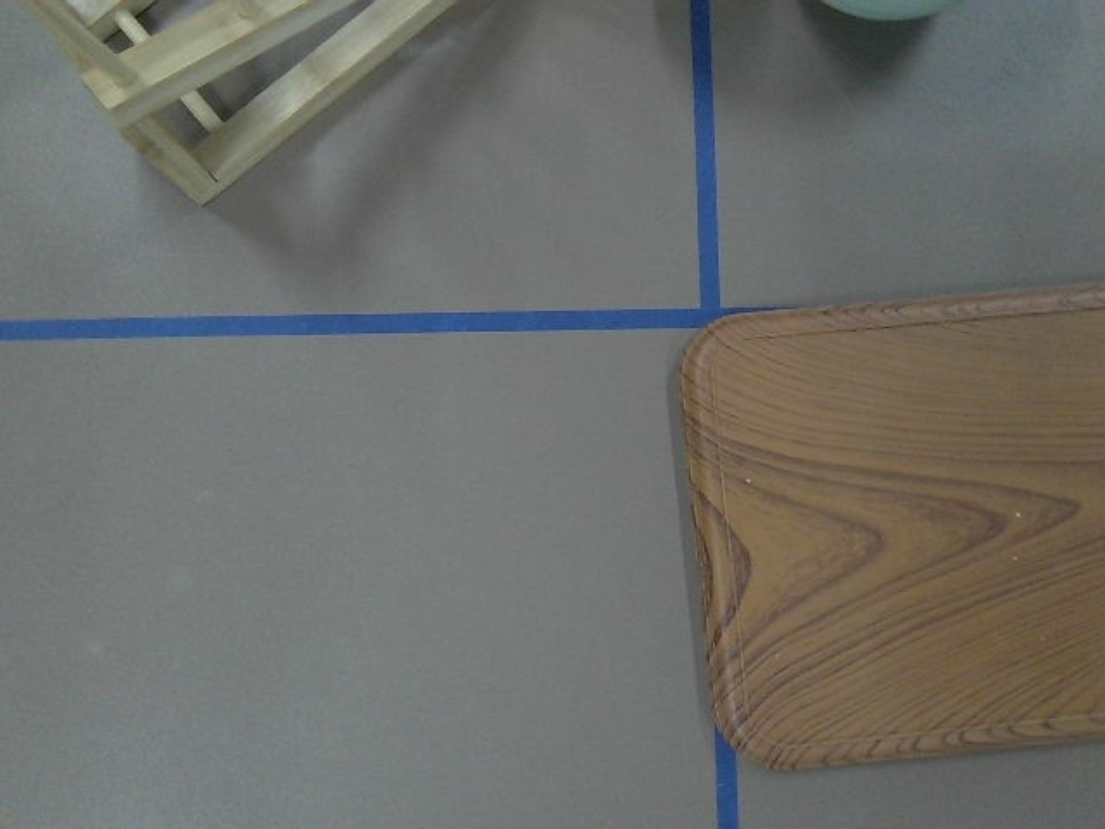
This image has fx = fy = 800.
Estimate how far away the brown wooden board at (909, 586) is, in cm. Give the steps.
True size: about 21.5 cm
Opposite edges: (887, 304), (923, 756)
Size in the image = sqrt((923 - 887)^2 + (756 - 304)^2) = 453 px
Depth = focal length * true size / size in the image = 800 * 21.5 / 453 = 38.0 cm
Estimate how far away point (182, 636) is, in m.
0.390
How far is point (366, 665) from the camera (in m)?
0.389
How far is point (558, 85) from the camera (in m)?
0.413
